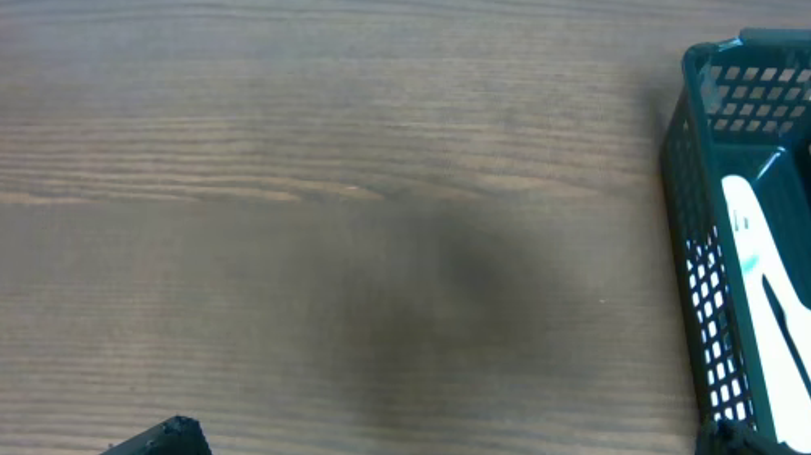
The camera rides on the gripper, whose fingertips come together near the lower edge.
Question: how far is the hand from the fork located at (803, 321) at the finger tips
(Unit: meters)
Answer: 0.335

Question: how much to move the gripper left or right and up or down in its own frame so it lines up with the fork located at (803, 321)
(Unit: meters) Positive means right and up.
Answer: 0.231, -0.110

